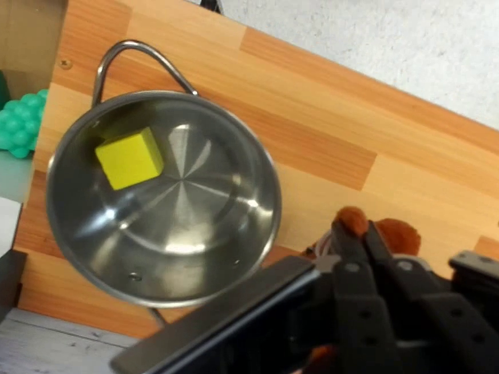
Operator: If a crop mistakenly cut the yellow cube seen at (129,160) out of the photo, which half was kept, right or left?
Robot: Right
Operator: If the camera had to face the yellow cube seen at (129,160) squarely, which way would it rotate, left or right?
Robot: Left
